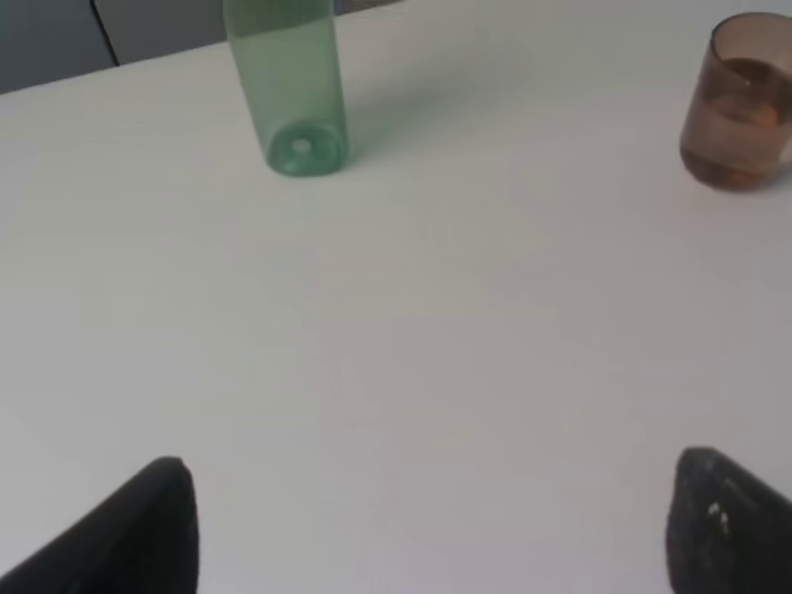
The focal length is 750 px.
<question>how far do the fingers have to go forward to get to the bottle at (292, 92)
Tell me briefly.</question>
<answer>The bottle at (292, 92): 15.1 in.</answer>
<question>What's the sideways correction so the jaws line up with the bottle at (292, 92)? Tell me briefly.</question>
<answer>2.8 in left, more or less.</answer>
